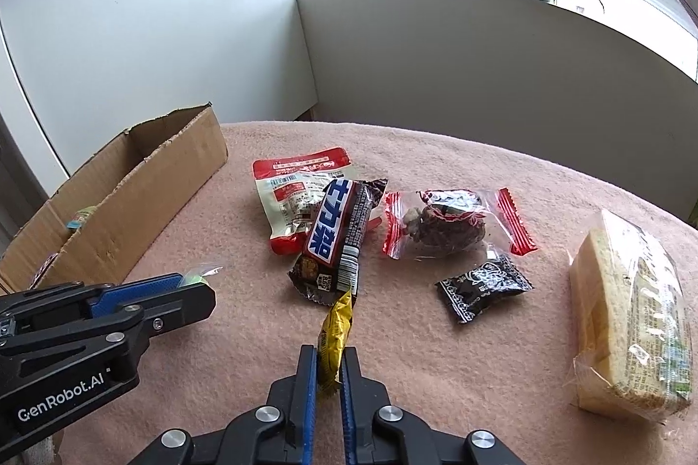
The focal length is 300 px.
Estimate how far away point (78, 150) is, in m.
0.26
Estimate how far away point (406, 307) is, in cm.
14.7
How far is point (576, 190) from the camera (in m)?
0.18
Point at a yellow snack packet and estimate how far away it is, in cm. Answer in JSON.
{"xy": [334, 334], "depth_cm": 11.8}
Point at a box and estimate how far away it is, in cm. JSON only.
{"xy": [138, 182], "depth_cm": 18.3}
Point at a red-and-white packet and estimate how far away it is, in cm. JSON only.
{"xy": [290, 186], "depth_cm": 19.9}
